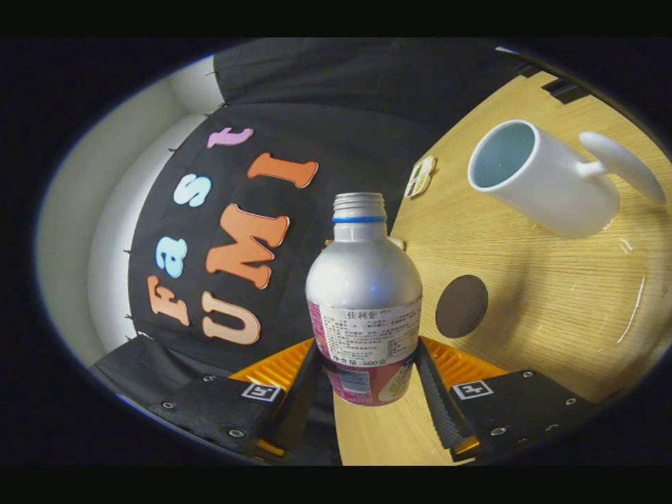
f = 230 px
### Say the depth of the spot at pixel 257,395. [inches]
2.6 in

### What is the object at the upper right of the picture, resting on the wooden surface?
A white mug

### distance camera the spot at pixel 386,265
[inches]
4.0 in

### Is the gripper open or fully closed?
The gripper is partly open, with its fingers on either side of a bottle.

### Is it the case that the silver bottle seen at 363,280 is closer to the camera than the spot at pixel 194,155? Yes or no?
yes

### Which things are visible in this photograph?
A silver bottle, a white mug, a dark round disc, a wooden table, a black cloth with coloured letters, and a gripper are visible.

